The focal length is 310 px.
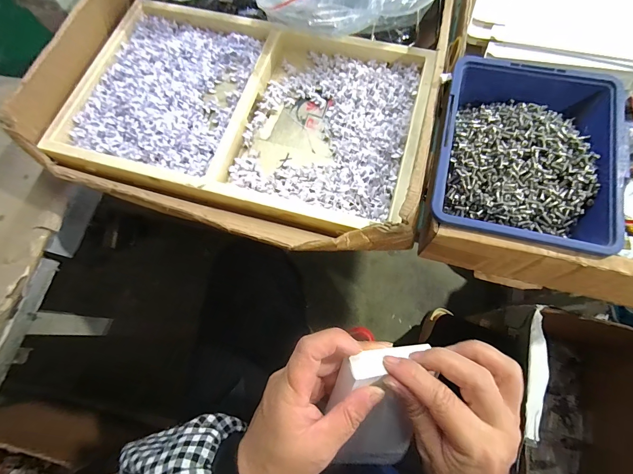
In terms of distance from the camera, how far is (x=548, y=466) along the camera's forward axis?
68.8 centimetres

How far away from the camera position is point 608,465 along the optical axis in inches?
25.02

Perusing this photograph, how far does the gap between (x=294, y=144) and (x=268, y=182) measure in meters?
0.049

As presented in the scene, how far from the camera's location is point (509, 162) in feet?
0.740

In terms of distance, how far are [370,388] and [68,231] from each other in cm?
33.3

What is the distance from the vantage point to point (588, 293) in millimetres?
230

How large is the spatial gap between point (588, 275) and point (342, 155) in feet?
0.660

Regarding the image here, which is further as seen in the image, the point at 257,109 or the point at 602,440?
the point at 602,440

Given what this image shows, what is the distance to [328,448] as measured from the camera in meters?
0.205

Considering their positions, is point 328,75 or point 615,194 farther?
point 328,75

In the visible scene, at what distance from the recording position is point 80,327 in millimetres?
441

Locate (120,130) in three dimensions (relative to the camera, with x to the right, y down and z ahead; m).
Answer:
(-0.178, -0.098, 0.291)

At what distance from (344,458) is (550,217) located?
0.813 feet

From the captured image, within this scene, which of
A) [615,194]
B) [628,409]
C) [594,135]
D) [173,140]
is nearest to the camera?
[615,194]

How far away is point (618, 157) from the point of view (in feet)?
0.681

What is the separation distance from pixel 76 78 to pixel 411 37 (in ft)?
1.084

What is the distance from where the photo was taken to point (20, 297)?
0.928ft

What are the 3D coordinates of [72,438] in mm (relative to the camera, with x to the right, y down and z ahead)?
(-570, 472, 772)

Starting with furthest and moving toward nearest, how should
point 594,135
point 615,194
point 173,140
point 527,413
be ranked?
point 527,413, point 173,140, point 594,135, point 615,194

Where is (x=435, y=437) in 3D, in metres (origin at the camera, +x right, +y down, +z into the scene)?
(0.079, 0.131, 0.206)

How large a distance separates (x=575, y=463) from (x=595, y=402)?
164 millimetres

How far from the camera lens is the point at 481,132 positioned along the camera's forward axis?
0.233 m

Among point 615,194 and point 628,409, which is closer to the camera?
point 615,194
